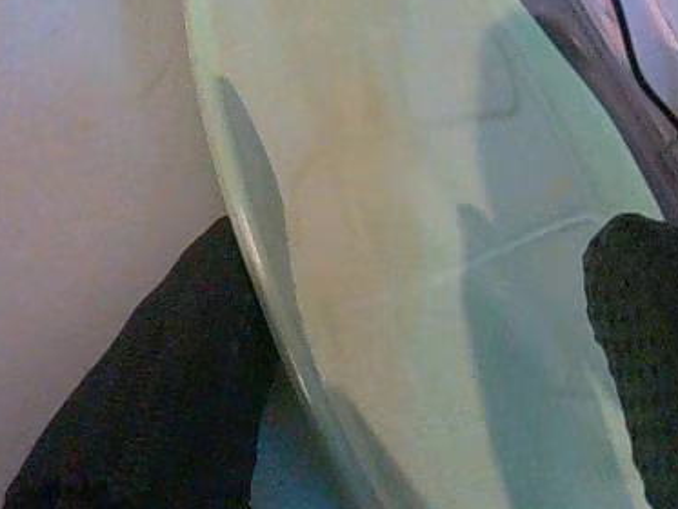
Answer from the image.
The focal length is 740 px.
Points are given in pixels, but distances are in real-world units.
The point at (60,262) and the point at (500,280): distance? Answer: Around 9.8 centimeters.
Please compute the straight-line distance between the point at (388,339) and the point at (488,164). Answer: About 7.5 centimeters.
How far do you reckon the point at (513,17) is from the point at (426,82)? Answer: Estimated: 5.4 centimeters.
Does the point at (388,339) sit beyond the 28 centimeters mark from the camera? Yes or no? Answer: no
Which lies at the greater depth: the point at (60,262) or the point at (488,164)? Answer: The point at (488,164) is deeper.
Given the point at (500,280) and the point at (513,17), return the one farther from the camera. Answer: The point at (513,17) is further.
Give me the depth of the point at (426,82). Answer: It's roughly 18.0 centimeters from the lens.
